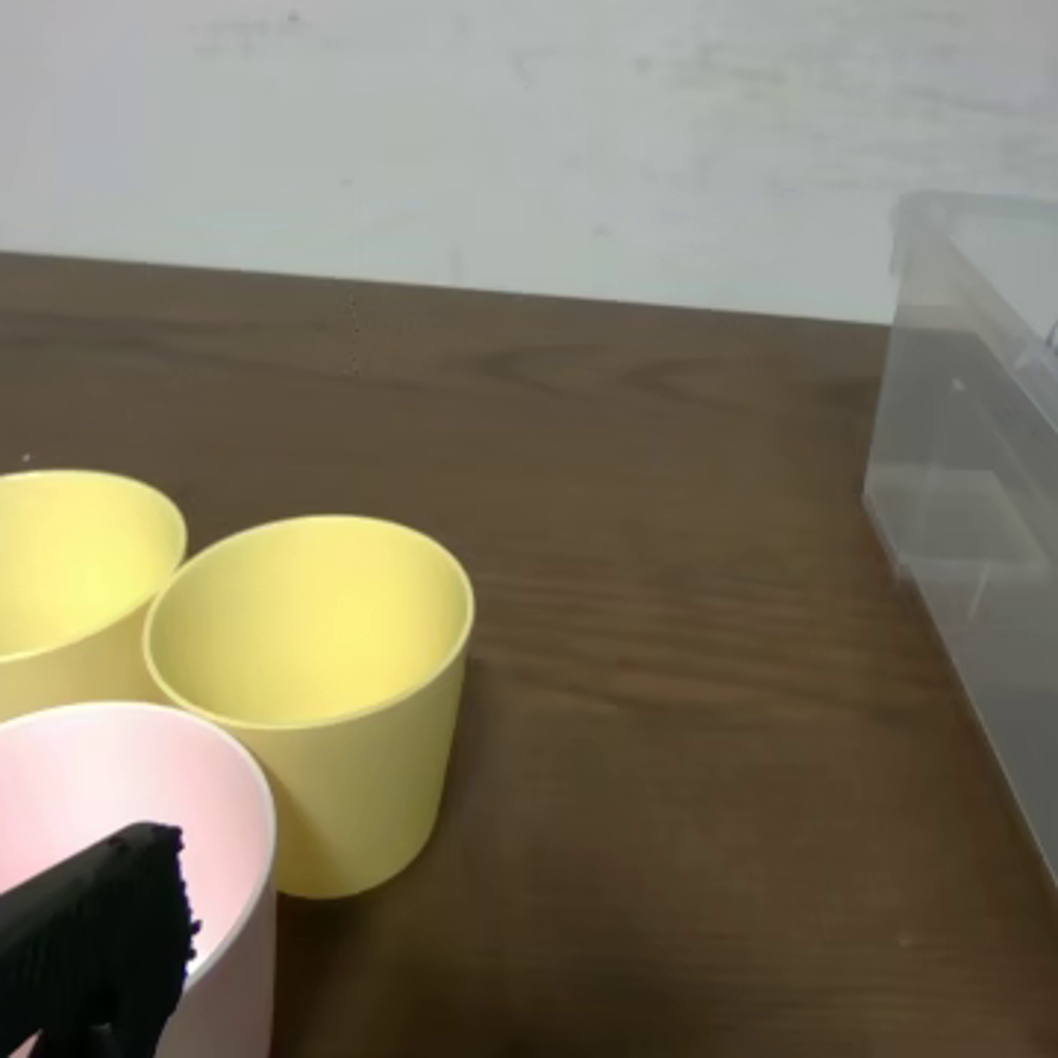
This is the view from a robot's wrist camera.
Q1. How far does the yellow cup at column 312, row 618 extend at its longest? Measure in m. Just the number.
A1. 0.095

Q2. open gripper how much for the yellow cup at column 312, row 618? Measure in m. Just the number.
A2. 0.063

